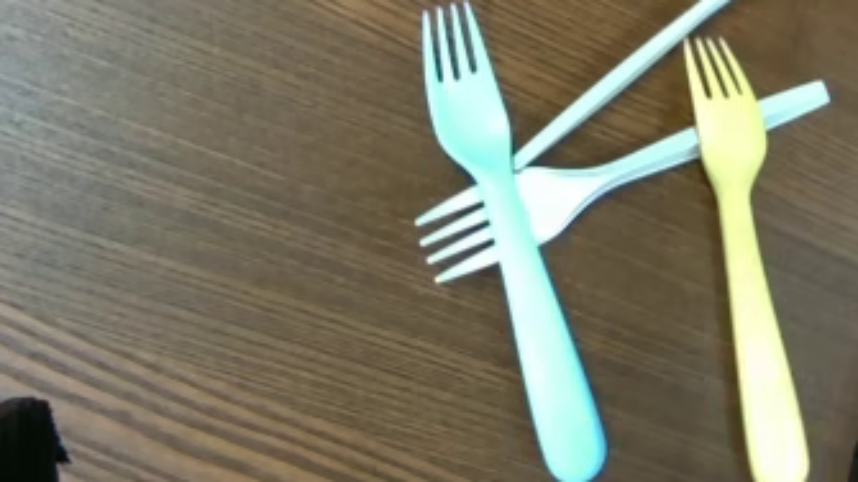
the pale blue fork at (x=462, y=88) horizontal offset from tool tip (m):
right by 0.001
nearer to end effector the yellow fork at (x=723, y=96) vs the white fork at (x=557, y=191):
white fork
the pale blue fork at (x=462, y=88) forward offset from the jaw tips along the approach axis (m):
0.181
